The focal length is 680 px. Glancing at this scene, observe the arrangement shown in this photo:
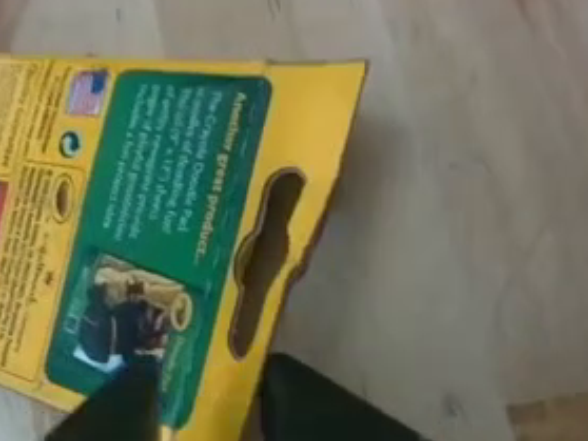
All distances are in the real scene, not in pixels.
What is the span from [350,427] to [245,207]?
46 millimetres

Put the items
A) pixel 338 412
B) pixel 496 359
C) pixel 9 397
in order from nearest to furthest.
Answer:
pixel 338 412 < pixel 496 359 < pixel 9 397

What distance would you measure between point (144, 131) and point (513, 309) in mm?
69

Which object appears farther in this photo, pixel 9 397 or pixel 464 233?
pixel 9 397

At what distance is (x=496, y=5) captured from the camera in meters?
0.12

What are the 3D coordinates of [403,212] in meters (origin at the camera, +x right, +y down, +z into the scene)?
(0.017, -0.001, 0.120)

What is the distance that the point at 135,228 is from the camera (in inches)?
4.80

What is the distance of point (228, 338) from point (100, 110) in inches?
2.09

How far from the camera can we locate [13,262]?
0.428 feet

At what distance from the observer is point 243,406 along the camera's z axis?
0.11 metres

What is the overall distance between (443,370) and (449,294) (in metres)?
0.01

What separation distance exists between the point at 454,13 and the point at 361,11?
0.02 meters

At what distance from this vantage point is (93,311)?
0.396 feet

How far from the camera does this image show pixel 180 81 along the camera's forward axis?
12.6 cm

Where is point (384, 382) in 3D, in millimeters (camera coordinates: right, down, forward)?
(14, 26, 114)

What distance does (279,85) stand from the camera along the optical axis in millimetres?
119

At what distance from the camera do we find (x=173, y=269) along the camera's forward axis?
0.12 metres

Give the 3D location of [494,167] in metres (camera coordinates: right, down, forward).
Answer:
(0.031, -0.008, 0.117)

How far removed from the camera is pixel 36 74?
0.14 metres

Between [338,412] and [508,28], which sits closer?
[338,412]

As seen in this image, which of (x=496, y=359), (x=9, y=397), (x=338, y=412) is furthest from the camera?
(x=9, y=397)
